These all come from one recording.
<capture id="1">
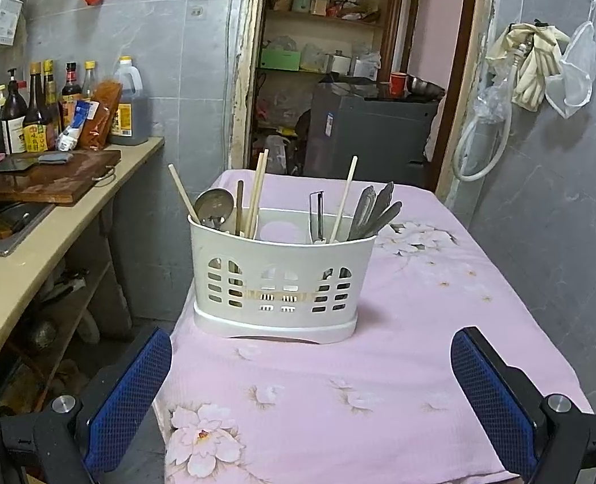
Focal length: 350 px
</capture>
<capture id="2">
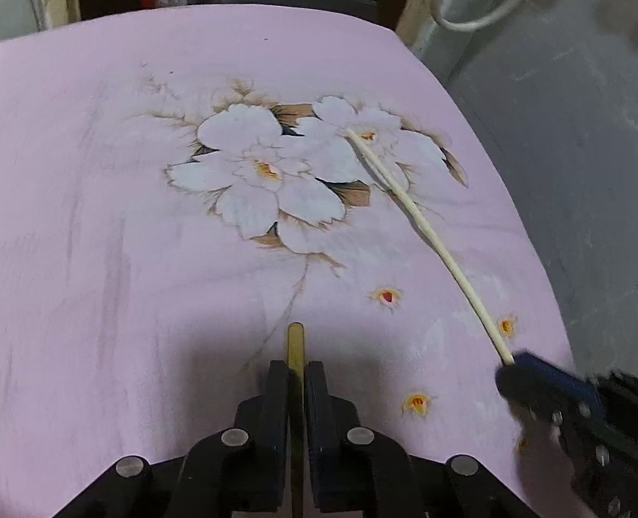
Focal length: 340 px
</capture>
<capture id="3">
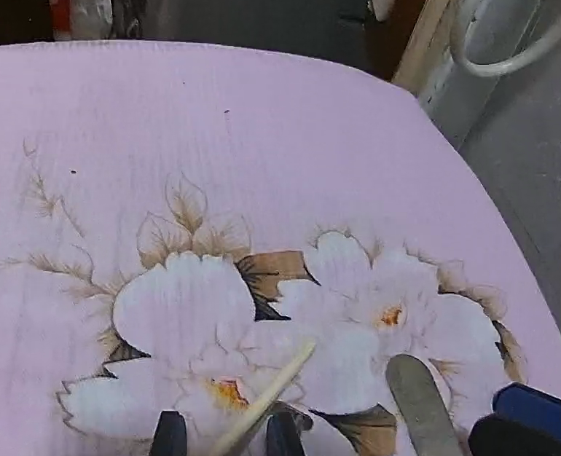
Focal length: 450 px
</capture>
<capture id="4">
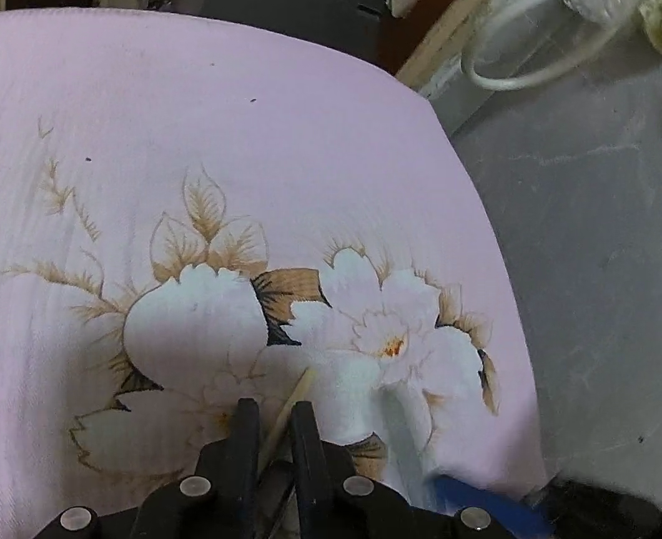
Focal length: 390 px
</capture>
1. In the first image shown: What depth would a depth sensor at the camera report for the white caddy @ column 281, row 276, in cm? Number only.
33.4
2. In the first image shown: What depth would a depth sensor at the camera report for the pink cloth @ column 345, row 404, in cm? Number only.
27.9
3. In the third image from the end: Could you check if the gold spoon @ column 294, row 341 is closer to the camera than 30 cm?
Yes
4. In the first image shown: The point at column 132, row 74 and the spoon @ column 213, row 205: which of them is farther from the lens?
point at column 132, row 74
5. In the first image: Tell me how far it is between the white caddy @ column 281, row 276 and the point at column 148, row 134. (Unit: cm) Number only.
84.4
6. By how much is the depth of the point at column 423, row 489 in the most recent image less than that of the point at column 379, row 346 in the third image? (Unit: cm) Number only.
2.9
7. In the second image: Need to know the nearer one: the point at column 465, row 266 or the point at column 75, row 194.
point at column 75, row 194
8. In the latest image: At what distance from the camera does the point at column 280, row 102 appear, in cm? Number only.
19.8
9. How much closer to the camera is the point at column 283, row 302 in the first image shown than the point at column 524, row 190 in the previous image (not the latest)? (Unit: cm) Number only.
26.0
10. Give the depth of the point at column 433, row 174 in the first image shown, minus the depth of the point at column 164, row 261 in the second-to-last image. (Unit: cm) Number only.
103.5
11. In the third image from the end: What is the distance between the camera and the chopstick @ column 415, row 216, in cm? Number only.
18.4
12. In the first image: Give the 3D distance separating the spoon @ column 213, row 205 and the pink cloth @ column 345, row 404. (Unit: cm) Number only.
22.6
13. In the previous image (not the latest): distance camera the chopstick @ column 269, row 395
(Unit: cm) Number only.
13.8
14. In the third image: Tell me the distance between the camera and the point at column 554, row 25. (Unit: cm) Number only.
49.3
